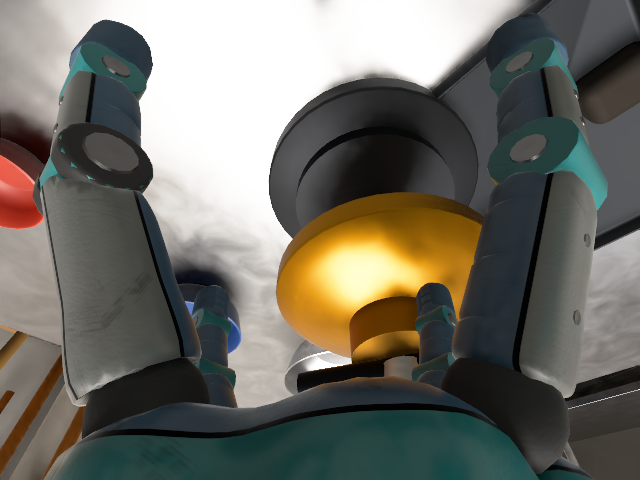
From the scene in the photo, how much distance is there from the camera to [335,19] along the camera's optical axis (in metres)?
0.239

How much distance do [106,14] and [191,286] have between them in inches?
10.60

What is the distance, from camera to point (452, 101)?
0.272 metres

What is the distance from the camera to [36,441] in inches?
52.69

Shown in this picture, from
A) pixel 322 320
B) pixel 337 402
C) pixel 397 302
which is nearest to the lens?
pixel 337 402

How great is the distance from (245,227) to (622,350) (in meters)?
0.609

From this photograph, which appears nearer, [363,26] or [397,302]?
[397,302]

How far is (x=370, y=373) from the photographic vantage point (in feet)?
0.599

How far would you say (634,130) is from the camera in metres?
0.287

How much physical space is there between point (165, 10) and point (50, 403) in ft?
7.263

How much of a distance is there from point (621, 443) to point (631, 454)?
0.068m

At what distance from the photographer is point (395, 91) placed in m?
0.249

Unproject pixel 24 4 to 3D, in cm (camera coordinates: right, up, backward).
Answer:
(-20.6, 16.4, -23.5)

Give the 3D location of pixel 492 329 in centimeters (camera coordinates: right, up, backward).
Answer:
(2.4, -1.2, -4.7)

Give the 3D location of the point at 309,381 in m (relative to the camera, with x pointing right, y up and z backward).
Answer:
(-0.006, -0.080, -0.192)

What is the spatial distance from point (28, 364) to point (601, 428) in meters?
3.252

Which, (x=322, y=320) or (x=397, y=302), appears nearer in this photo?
(x=397, y=302)

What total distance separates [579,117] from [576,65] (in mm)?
264

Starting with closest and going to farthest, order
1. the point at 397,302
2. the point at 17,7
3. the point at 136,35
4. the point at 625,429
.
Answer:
the point at 136,35 < the point at 397,302 < the point at 17,7 < the point at 625,429

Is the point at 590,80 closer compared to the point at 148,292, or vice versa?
the point at 148,292

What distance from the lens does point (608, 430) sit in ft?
6.684

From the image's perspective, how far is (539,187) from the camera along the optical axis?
0.175ft

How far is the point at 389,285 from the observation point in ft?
0.607
